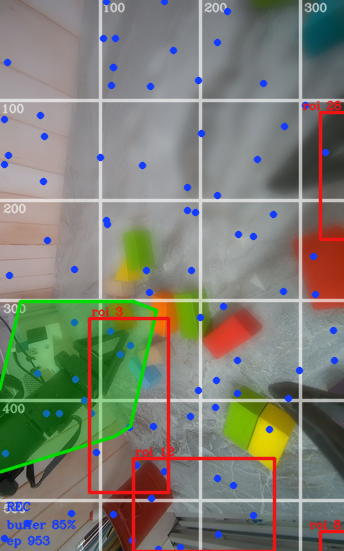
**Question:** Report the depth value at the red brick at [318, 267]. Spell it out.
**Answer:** fifteen centimetres

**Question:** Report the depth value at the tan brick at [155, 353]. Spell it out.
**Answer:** thirty-one centimetres

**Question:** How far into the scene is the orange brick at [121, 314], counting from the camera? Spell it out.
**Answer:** thirty-seven centimetres

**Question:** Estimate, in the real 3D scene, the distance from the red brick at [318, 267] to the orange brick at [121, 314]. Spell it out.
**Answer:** thirty centimetres

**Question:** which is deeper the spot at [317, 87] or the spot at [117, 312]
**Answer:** the spot at [117, 312]

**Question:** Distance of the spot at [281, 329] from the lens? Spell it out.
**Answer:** twenty centimetres

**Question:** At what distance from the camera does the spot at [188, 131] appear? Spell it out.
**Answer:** twenty-three centimetres

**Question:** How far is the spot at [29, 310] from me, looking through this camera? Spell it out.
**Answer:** seventy-one centimetres

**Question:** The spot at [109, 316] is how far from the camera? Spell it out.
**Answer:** forty-five centimetres

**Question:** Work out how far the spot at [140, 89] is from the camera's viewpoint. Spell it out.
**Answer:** twenty-six centimetres

